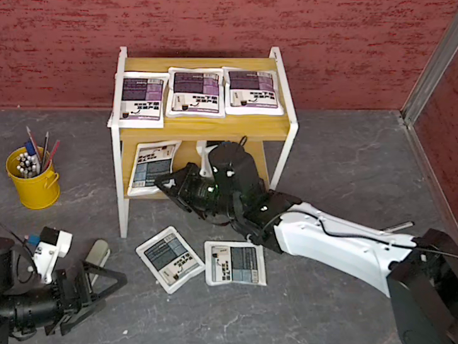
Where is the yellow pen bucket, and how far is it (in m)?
(42, 190), 0.997 m
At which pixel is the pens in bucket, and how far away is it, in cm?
(28, 163), 90.2 cm
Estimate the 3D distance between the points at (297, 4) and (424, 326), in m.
0.75
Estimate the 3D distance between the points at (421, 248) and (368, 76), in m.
0.78
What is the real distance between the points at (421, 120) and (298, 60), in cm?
39.6
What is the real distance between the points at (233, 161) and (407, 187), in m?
0.63
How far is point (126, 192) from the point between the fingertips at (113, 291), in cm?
21.0
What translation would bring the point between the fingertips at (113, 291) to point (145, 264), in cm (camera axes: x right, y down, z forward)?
3.6, 1.6, 24.6
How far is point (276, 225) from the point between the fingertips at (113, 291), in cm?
27.1
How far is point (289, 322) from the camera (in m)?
0.88
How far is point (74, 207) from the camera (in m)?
1.04
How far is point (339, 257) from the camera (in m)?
0.56
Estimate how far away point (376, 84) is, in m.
1.21
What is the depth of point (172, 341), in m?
0.86
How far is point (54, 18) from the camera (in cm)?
104.9
